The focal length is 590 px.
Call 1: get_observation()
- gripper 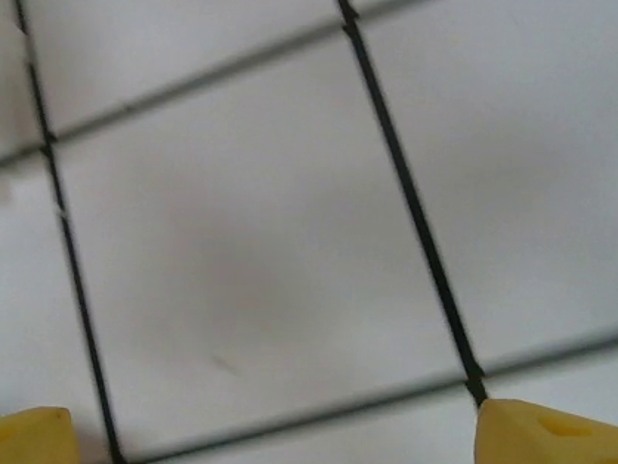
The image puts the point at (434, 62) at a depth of six inches.
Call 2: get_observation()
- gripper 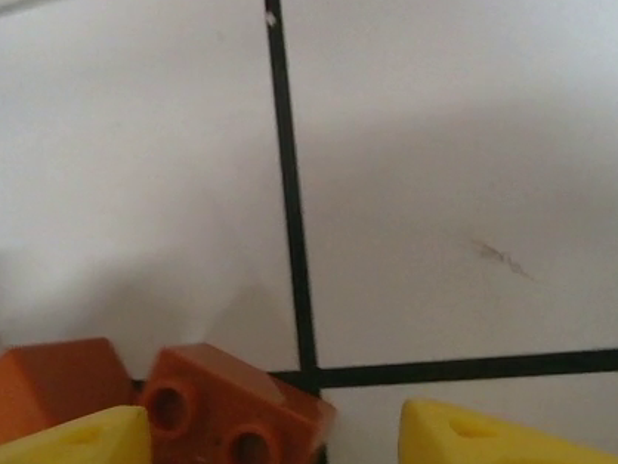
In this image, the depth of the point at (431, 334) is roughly four inches.
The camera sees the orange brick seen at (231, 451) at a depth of four inches.
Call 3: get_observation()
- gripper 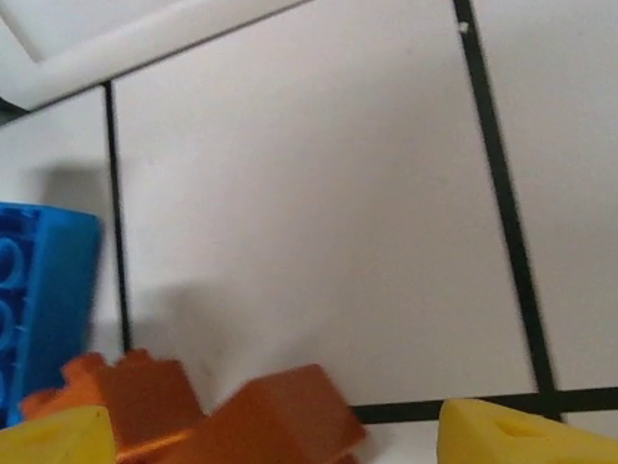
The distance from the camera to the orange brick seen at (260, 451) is four inches.
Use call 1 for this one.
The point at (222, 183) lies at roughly six inches from the camera.
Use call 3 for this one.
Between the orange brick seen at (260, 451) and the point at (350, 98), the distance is three inches.
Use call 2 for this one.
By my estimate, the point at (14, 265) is five inches from the camera.
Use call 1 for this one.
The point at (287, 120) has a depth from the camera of six inches.
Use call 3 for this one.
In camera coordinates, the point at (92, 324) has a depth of six inches.
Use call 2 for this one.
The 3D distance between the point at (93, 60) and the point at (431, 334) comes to four inches.
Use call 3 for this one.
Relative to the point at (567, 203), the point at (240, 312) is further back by one inch.
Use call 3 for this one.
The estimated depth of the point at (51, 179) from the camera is seven inches.
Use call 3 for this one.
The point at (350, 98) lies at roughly five inches from the camera.
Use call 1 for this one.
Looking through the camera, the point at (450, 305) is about six inches away.
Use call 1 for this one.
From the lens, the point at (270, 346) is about six inches away.
